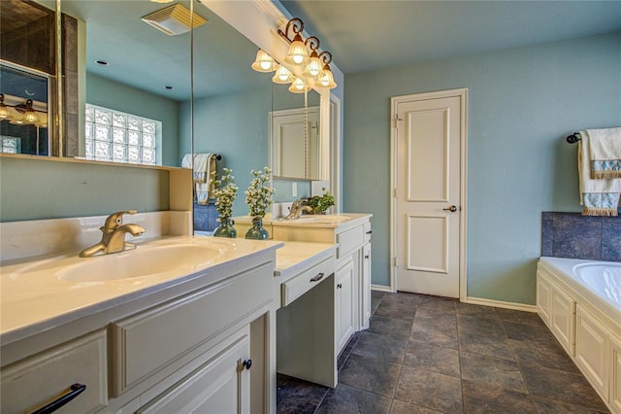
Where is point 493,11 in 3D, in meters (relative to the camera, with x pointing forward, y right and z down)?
(2.15, 1.32, -1.41)

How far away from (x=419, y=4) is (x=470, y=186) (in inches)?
64.5

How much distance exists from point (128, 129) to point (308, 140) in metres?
1.50

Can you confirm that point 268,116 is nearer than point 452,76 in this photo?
Yes

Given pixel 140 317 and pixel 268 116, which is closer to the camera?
pixel 140 317

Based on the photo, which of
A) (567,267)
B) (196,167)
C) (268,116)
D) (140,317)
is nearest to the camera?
(140,317)

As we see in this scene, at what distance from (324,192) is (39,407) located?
252cm

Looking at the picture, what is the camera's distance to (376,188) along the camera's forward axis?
3.24 metres

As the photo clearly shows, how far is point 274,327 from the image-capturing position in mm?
1100

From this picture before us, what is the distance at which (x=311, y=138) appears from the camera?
8.15 ft

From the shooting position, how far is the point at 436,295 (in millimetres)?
3037

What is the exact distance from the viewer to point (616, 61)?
7.95 ft

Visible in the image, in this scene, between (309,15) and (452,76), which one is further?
(452,76)

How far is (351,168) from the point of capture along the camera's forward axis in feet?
11.0

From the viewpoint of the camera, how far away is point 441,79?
2955 millimetres

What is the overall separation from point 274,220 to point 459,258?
6.53 feet

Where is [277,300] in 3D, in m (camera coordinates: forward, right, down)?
(1.12, -0.12, 0.35)

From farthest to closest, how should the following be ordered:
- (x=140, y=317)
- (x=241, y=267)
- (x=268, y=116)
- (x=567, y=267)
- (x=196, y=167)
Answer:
(x=567, y=267)
(x=268, y=116)
(x=196, y=167)
(x=241, y=267)
(x=140, y=317)

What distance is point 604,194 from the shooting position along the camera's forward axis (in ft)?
7.68

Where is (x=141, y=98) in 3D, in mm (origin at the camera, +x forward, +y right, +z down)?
(1149, -651, -416)

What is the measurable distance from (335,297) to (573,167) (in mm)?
2432

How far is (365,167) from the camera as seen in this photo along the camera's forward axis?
3.29 meters

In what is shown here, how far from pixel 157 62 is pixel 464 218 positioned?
110 inches
